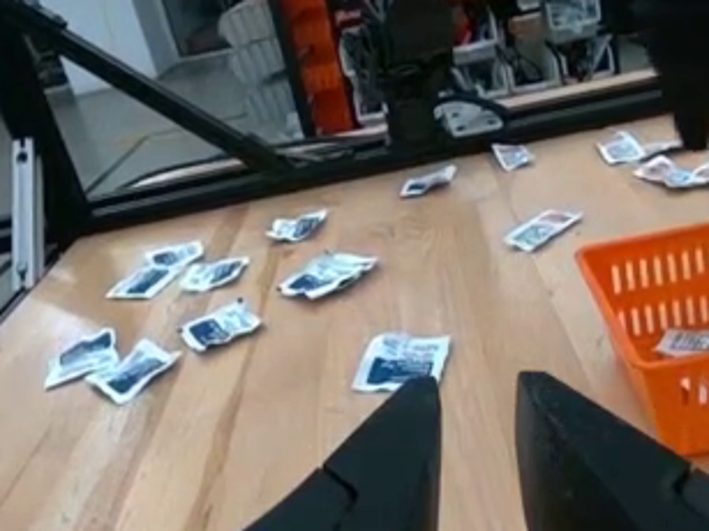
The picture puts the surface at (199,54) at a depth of 5083 mm.
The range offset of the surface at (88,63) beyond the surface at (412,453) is 633 mm.
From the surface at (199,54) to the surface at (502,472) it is 5109 mm.
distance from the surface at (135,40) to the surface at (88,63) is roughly 4605 mm
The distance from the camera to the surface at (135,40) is 4974 mm.
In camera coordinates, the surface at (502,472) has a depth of 324 mm.
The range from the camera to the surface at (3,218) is 836 mm.
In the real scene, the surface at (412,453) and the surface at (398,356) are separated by 348 mm, point to point.
